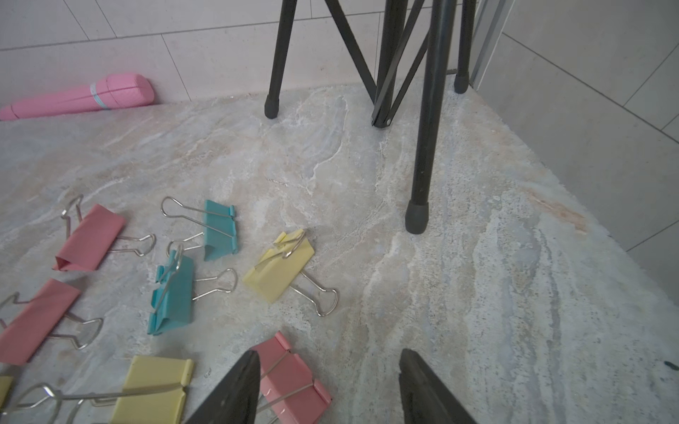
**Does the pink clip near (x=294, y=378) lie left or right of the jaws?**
left

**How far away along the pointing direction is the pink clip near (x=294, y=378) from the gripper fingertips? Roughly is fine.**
approx. 1 inch

